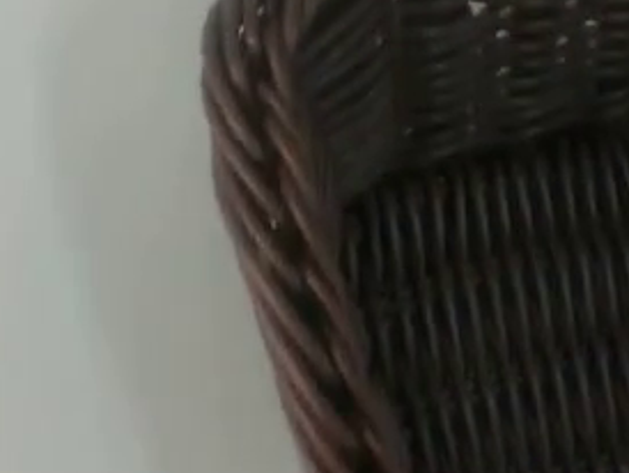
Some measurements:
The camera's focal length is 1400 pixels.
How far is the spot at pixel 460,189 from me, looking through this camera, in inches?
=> 12.5 inches
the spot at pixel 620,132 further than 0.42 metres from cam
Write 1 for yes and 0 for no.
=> 0
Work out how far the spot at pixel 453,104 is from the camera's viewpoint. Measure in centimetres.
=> 30.6 centimetres
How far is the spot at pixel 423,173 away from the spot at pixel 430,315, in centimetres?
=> 3.3 centimetres
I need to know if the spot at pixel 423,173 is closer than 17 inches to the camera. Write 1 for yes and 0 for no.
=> 1
